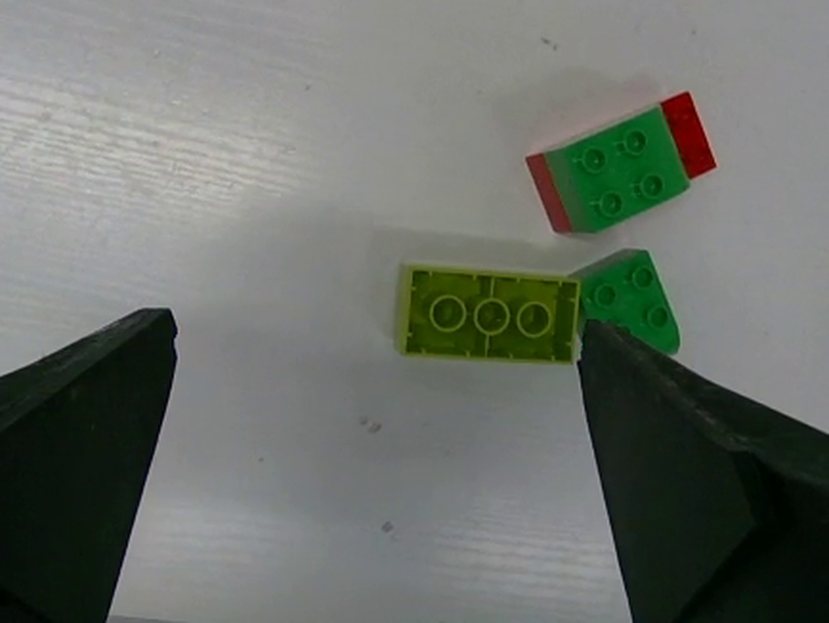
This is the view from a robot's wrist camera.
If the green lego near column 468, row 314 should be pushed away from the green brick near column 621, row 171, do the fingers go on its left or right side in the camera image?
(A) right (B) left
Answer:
A
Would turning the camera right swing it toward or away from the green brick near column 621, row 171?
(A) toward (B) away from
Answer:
A
